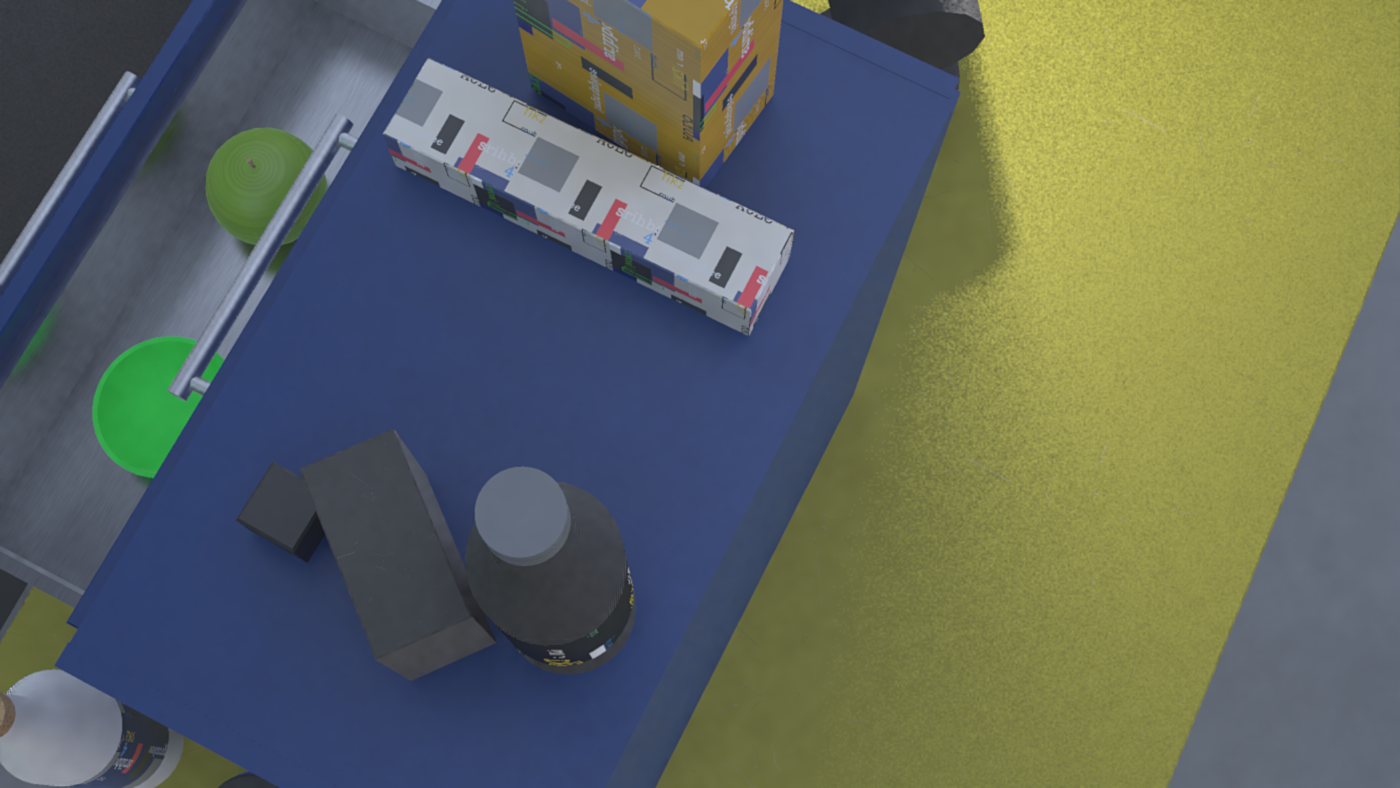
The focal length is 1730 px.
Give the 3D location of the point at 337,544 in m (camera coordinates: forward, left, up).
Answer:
(0.700, 0.147, -0.061)

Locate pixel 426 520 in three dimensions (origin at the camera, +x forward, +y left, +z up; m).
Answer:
(0.703, 0.111, -0.051)

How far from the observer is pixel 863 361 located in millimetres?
1283

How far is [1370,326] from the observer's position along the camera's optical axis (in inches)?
85.45

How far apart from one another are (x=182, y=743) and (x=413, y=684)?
64.0 cm

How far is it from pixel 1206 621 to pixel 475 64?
80.3cm

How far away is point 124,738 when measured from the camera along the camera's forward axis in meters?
1.202

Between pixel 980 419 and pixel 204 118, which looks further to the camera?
pixel 980 419

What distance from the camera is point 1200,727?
2.043m

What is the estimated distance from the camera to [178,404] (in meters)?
1.036

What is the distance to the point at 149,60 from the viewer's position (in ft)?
5.900

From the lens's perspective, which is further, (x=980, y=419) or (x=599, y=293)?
(x=980, y=419)

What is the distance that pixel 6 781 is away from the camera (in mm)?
2022

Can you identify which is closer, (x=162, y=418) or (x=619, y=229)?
(x=619, y=229)

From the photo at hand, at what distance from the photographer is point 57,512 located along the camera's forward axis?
1024mm

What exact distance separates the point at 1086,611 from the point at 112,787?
75.1 cm

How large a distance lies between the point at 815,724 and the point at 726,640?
0.366 feet

